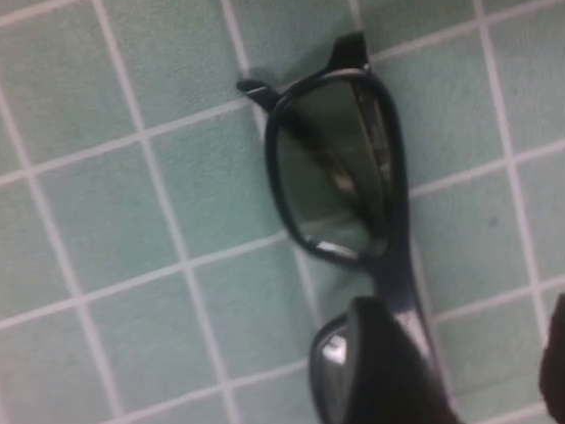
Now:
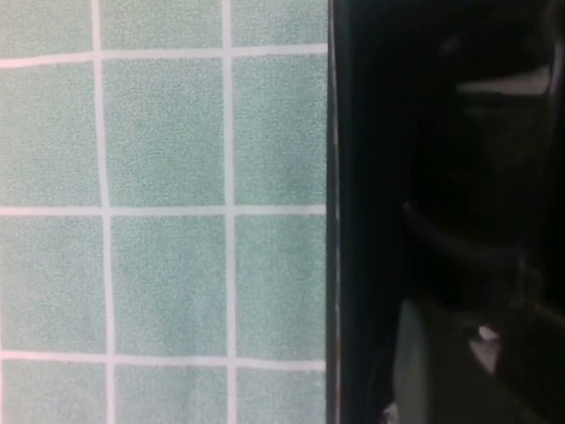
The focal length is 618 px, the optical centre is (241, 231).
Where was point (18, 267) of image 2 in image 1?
out of view
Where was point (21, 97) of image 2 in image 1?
out of view
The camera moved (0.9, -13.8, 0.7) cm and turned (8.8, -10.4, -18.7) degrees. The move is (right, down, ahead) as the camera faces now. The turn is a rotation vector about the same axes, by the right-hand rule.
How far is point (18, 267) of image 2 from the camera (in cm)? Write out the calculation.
Same point in image 1: out of view, so can't triangulate
Depth ≈ 22.5 cm
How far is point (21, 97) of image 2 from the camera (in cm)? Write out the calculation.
Same point in image 1: out of view, so can't triangulate
Depth ≈ 22.4 cm
